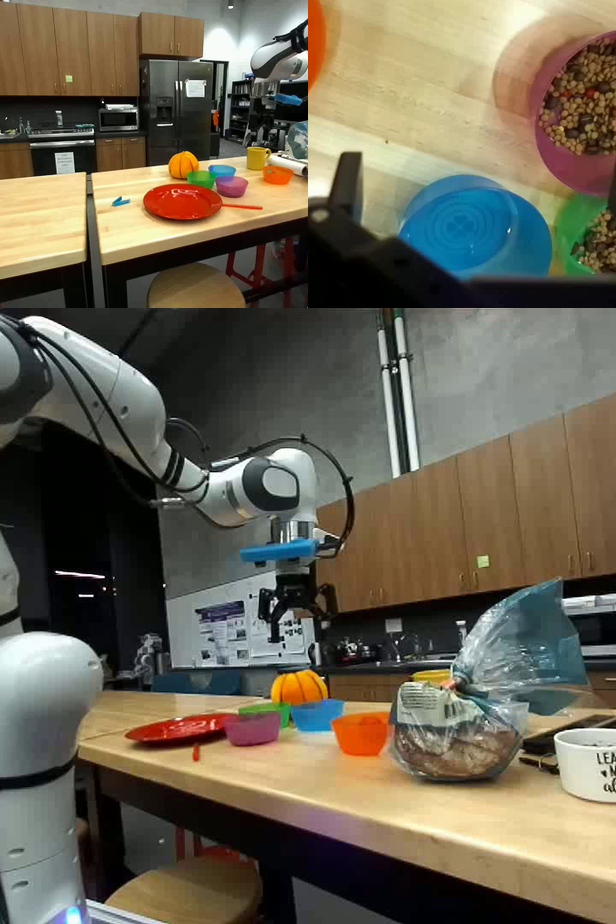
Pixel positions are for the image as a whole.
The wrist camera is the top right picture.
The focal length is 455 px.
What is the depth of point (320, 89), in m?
0.330
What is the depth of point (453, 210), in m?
0.367
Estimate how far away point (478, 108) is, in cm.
34.4
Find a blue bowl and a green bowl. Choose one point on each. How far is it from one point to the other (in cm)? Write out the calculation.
Blue bowl: at (461, 227), depth ≈ 37.2 cm
Green bowl: at (576, 227), depth ≈ 34.6 cm
Offset across the image ≈ 8.4 cm
Depth offset = 37.2 − 34.6 = 2.6 cm
Straight-line distance = √(offset across the image² + depth offset²) = √(8.4² + 2.6²) = 8.8 cm
